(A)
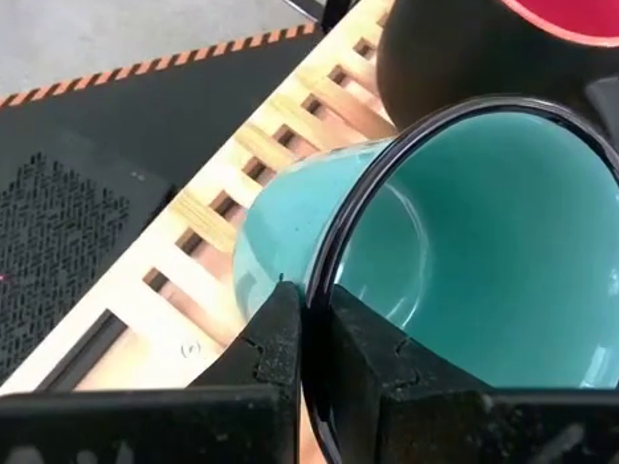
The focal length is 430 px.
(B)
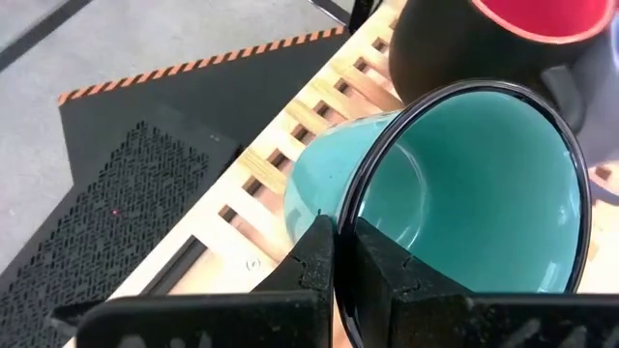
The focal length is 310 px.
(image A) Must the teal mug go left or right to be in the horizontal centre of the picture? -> Left
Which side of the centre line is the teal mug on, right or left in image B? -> Right
